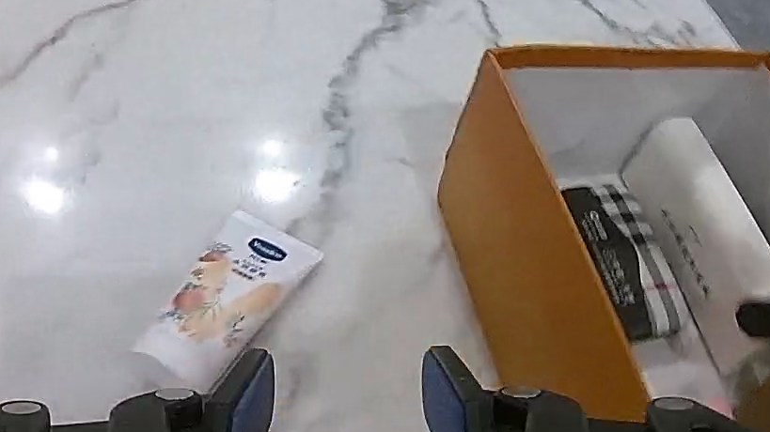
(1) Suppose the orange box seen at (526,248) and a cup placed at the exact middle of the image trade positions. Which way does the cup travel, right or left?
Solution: Right
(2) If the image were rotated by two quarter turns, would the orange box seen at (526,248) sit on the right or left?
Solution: Left
